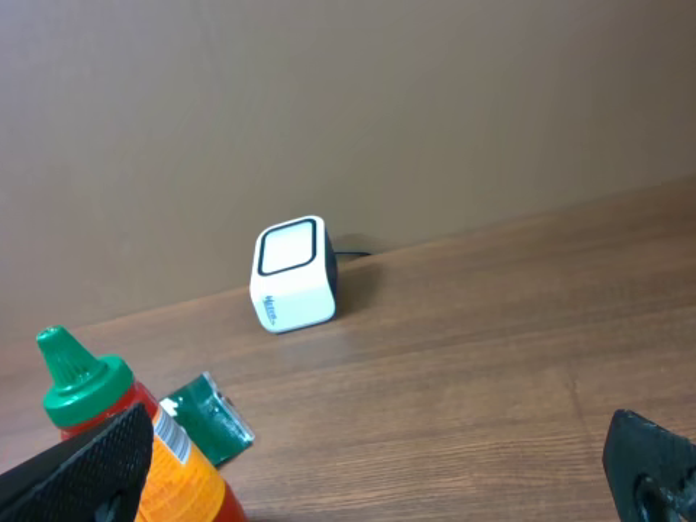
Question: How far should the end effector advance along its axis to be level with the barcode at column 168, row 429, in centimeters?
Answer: That'd be 11.1 centimeters.

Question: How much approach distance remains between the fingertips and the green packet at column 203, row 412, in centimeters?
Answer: Looks like 25.8 centimeters.

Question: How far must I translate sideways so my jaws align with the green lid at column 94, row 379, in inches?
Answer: 5.2 inches left or so.

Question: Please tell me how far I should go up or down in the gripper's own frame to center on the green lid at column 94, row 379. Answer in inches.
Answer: It's 2.7 inches down in the gripper's frame.

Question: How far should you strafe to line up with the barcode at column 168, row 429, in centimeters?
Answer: 10.9 centimeters left or so.

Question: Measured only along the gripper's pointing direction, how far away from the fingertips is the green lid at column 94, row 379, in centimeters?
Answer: 10.1 centimeters.

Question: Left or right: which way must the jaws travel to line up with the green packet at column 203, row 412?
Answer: Confirmed: left.

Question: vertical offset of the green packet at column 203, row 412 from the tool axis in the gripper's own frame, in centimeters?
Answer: It's 23.3 centimeters down in the gripper's frame.

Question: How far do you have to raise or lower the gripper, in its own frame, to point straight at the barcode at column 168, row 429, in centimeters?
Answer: Move the gripper 10.9 centimeters down.

